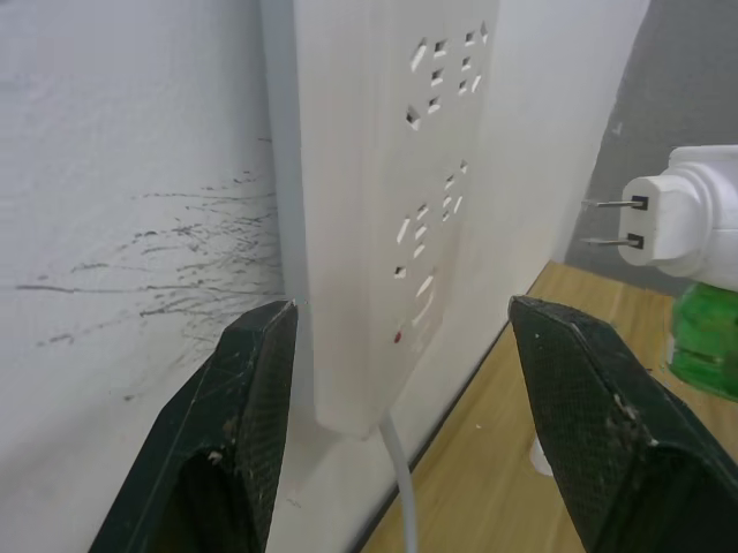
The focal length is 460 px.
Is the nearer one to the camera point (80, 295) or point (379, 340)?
point (80, 295)

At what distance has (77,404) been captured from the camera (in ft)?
0.322

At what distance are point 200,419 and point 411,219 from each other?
0.084 m

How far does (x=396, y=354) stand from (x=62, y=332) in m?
0.093

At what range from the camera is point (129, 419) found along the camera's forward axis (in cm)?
11.1

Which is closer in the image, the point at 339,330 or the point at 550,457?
the point at 550,457

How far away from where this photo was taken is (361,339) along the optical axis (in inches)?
5.01

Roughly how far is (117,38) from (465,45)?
0.089m

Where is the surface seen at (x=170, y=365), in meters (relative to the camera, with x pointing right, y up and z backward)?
(-0.050, -0.023, -0.116)

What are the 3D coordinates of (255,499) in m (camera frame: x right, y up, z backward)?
(-0.016, -0.032, -0.065)

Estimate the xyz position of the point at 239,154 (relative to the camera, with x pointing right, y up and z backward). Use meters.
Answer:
(-0.030, 0.029, -0.106)

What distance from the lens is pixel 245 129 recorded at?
0.344ft

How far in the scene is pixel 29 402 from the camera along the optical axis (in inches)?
3.52

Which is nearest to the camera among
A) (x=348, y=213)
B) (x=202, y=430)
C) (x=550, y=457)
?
(x=202, y=430)

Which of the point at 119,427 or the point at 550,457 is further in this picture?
the point at 119,427

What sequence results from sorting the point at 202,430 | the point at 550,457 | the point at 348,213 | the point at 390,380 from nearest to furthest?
the point at 202,430 → the point at 550,457 → the point at 348,213 → the point at 390,380

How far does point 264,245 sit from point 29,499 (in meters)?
0.076

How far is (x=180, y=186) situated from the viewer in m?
0.099

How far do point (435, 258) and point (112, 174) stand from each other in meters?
0.102

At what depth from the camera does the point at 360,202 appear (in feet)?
0.352

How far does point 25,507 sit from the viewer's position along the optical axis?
3.75 inches

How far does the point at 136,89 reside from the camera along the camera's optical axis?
8.4 centimetres
